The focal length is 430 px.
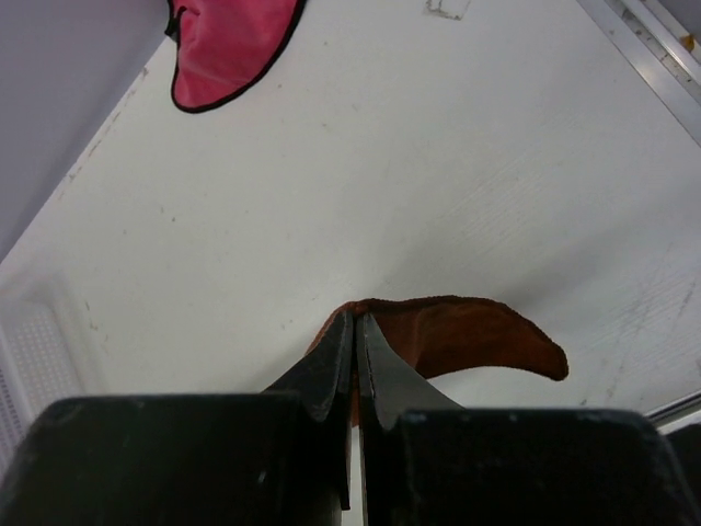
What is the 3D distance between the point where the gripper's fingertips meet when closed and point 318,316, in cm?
38.8

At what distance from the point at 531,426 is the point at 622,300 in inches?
16.91

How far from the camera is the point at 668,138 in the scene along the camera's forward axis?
36.8cm

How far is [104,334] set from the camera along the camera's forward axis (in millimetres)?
708

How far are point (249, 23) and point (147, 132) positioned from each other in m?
0.240

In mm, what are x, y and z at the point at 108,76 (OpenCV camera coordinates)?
(-362, -280, 615)

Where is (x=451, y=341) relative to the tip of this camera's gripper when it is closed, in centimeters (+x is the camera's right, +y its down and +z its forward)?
(5.4, 2.3, 9.6)

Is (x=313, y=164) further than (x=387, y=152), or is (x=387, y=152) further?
(x=313, y=164)

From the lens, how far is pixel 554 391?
1.399ft

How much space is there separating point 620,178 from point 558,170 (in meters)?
0.053

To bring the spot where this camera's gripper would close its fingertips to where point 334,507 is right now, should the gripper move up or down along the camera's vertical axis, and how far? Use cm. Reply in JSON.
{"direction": "down", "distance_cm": 2.3}

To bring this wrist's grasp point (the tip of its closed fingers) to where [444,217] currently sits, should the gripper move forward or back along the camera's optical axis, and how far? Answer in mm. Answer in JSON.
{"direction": "forward", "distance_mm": 306}

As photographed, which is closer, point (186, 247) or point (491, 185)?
point (491, 185)

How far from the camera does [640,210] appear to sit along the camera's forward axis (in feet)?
1.254

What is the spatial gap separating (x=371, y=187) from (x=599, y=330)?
0.273m

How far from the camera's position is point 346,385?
8.8cm

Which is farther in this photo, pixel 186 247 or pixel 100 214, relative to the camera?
pixel 100 214

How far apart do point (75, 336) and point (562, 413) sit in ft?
2.887

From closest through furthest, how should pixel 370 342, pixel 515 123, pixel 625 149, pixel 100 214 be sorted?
1. pixel 370 342
2. pixel 625 149
3. pixel 515 123
4. pixel 100 214

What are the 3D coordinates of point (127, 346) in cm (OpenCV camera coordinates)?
(-37.2, 12.3, 68.6)

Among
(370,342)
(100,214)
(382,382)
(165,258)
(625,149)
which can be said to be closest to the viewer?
(382,382)

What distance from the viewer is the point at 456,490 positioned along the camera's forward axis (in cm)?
3.0

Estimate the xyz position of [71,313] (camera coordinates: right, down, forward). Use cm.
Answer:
(-50.0, 7.6, 74.0)

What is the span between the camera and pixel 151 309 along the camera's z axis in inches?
25.76

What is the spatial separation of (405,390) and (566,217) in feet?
1.255

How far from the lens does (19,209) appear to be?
0.737 metres

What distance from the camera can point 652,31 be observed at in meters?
0.376
